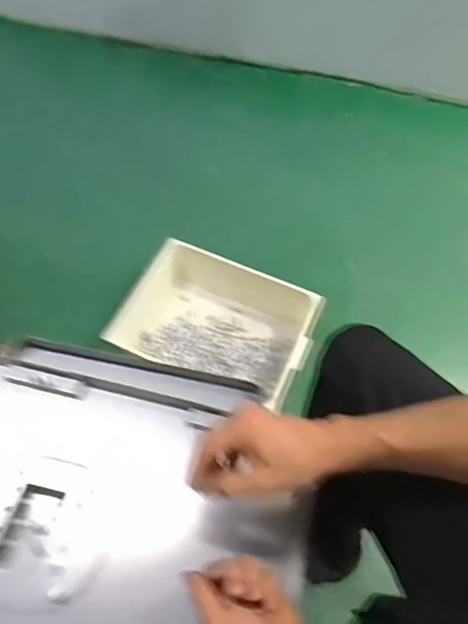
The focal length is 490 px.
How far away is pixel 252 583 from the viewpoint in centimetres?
45.3

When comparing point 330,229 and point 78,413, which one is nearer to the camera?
point 78,413

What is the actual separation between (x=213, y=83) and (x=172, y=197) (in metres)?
0.39

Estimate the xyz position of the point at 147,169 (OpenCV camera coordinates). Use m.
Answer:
(-0.268, -0.440, 1.516)

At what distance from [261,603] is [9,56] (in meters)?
1.74

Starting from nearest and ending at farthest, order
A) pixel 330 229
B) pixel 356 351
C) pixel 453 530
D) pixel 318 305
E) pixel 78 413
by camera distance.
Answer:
pixel 453 530 → pixel 356 351 → pixel 78 413 → pixel 318 305 → pixel 330 229

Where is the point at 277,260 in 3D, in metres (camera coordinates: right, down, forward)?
(0.159, -0.189, 1.795)

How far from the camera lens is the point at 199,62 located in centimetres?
154.2

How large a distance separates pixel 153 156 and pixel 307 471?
129.0 centimetres

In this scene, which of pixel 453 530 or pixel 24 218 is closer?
pixel 453 530

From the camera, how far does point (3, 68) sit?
154.2cm

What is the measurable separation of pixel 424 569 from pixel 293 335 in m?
0.63

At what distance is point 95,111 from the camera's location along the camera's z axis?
1489 mm

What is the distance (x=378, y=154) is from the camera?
159.3 cm

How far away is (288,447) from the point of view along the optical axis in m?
0.41

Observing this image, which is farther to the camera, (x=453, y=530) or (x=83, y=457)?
(x=83, y=457)

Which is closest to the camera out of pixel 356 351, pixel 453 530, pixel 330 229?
pixel 453 530

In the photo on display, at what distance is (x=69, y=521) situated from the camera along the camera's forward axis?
1.800ft

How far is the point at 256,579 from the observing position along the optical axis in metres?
0.46

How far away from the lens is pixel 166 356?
1.04 metres

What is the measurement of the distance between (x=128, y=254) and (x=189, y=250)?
1.769 ft

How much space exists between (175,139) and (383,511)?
130.9cm

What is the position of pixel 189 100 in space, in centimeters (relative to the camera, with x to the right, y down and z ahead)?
(-14.1, -66.9, 155.2)
